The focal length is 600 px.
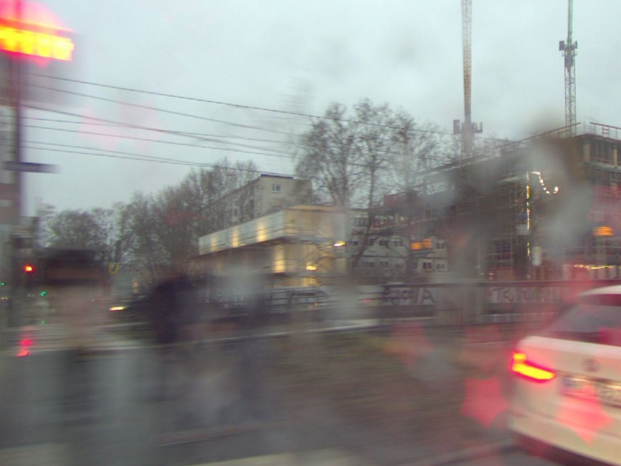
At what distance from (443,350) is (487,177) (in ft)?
189

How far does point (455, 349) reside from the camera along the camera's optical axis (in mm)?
9788

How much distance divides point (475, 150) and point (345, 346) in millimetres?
52603

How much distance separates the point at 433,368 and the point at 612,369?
659 cm

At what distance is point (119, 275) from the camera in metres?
6.53

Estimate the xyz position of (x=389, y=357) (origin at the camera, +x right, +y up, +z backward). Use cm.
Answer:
(137, -207, -1018)

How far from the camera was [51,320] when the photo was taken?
6.24 m

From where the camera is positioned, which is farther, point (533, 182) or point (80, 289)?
point (533, 182)

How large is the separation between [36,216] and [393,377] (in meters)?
4.95

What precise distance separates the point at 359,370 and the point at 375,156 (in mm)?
56415

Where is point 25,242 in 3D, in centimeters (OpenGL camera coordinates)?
(-285, -10, -626)

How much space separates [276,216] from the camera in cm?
5306

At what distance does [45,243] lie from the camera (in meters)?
6.26

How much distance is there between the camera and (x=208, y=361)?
18.1 ft

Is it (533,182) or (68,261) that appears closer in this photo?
(68,261)

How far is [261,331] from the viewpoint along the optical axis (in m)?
5.86

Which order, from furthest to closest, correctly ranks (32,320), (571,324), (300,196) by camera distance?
(300,196) → (32,320) → (571,324)

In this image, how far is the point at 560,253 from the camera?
212 ft

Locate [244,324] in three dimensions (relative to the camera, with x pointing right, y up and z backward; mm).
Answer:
(-629, -862, -5836)

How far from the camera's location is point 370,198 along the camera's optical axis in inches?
2793

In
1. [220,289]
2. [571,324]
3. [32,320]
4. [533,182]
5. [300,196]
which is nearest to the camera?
[571,324]

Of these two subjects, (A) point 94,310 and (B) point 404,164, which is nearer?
(A) point 94,310

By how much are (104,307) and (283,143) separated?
7.40m
